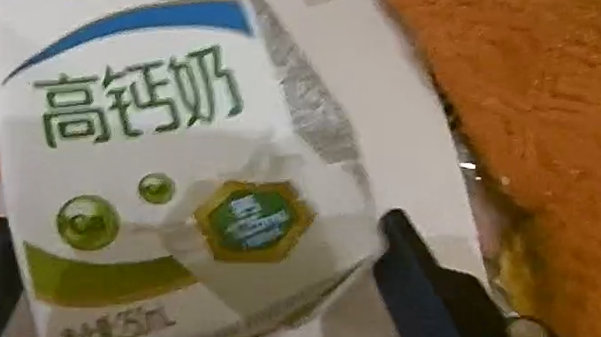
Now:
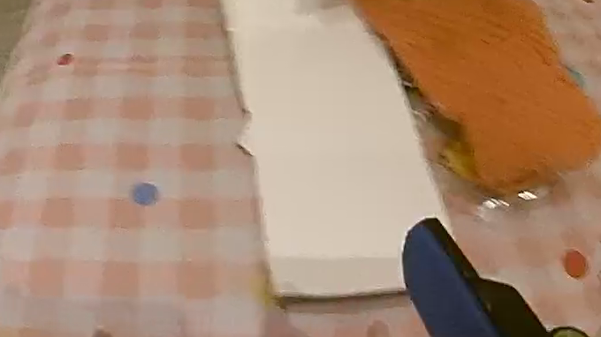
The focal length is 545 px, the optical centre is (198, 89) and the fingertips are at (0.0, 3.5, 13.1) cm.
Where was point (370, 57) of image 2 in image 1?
[384, 65]
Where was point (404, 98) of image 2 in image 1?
[451, 140]
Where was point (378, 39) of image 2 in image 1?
[402, 34]
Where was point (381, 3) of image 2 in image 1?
out of view
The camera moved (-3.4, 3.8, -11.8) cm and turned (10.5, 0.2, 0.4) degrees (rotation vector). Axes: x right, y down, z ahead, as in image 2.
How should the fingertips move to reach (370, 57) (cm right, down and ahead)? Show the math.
Match in image 1: (384, 65)
Lens distortion: small
With the camera's turn undone = (384, 65) rotated by (-10.5, -0.2, -0.4) degrees = (384, 164)
Shift in y = 164 − 57 = 107 px
Pixels from centre = 164 − 89 = 75 px
Depth = (focal length × move down − pixels from centre × move ahead) ÷ shift = (545 × 3.8 − 75 × (-11.8)) ÷ 107 = (2071 − (-885)) ÷ 107 = 2956 ÷ 107 = 27.6 cm
Right of the camera ≈ 9.1 cm
Down from the camera ≈ -1.6 cm
From the fingertips = (right, down, depth) − fingertips = (9.1, -1.6, 27.6) − (0.0, 3.5, 13.1) = (9.1, -5.1, 14.5) cm
Between the fingers? no
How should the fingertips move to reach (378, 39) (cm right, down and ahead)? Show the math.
Match in image 1: (402, 34)
Lens distortion: small
With the camera's turn undone = (402, 34) rotated by (-10.5, -0.2, -0.4) degrees = (399, 133)
Shift in y = 133 − 39 = 94 px
Pixels from centre = 133 − 89 = 44 px
Depth = (focal length × move down − pixels from centre × move ahead) ÷ shift = (545 × 3.8 − 44 × (-11.8)) ÷ 94 = (2071 − (-519.2)) ÷ 94 = 2590.2 ÷ 94 = 27.6 cm
Right of the camera ≈ 9.5 cm
Down from the camera ≈ -2.6 cm
From the fingertips = (right, down, depth) − fingertips = (9.5, -2.6, 27.6) − (0.0, 3.5, 13.1) = (9.5, -6.1, 14.5) cm
Between the fingers? no
